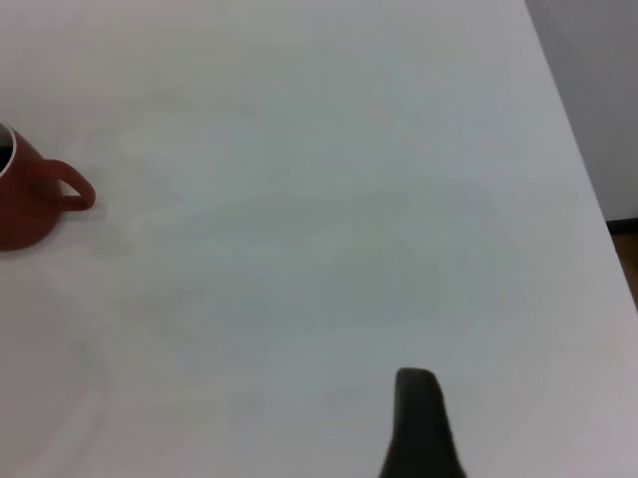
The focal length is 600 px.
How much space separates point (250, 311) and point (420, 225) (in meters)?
0.172

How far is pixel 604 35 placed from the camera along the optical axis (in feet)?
2.757

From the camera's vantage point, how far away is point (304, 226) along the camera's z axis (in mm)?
550

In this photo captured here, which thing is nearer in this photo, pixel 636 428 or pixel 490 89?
pixel 636 428

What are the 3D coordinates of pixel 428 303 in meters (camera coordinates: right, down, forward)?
(0.097, 0.050, 0.515)

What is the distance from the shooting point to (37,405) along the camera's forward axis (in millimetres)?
471

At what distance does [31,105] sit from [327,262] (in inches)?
13.61

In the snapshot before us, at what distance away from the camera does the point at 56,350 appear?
1.619 ft

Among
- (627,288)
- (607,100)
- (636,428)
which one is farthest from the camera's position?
(607,100)

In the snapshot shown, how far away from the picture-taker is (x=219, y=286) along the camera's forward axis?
52.1 cm

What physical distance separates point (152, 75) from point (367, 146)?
0.240 metres

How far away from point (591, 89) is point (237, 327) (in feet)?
2.341

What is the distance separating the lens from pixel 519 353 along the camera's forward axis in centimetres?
49.5

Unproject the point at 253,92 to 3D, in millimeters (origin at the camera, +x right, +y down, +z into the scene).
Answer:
(-62, -158, 629)

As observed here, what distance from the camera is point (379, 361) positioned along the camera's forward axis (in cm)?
48.9

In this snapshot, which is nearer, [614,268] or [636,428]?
[636,428]

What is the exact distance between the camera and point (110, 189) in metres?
0.569

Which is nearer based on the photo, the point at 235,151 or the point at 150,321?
the point at 150,321

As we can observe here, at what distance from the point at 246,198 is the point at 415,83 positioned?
0.730ft

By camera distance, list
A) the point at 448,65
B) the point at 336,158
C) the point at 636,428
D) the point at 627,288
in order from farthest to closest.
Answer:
the point at 448,65 → the point at 336,158 → the point at 627,288 → the point at 636,428

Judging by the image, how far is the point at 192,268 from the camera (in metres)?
0.529

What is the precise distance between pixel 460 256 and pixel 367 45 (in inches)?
10.61

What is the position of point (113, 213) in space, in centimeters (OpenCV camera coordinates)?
(-18.3, -2.8, 55.6)
